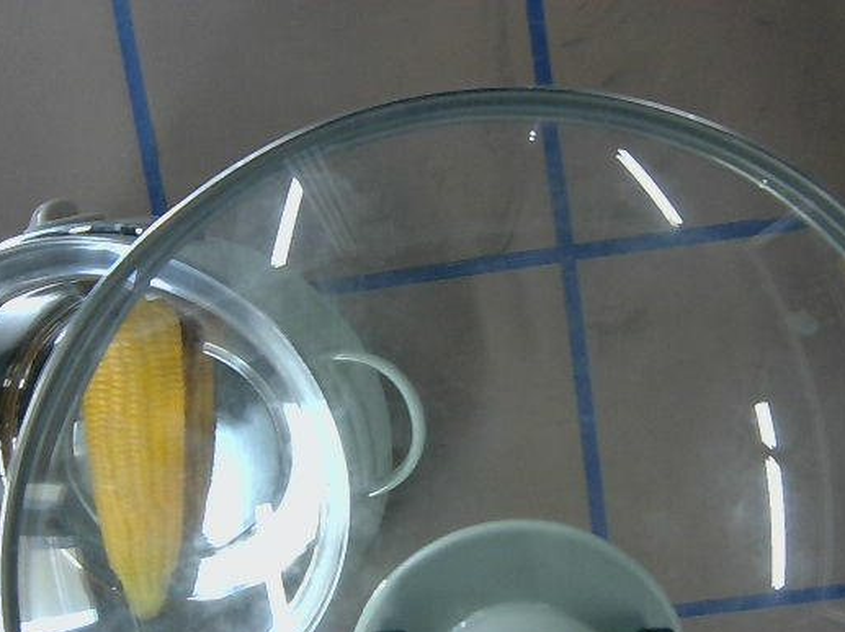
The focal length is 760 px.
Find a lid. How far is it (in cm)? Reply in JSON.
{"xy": [662, 351], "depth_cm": 46.4}
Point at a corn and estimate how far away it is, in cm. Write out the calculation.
Pixel: (136, 400)
Opposite edges: (88, 455), (186, 462)
Apparent span = sqrt((186 - 88)^2 + (462 - 455)^2) = 98 px
Physical span: about 4.6 cm
Distance from the camera = focal length * physical span / apparent span = 760 * 4.6 / 98 = 35.7 cm
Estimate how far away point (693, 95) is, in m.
0.44
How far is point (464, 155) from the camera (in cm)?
44.0
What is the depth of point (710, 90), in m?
0.44
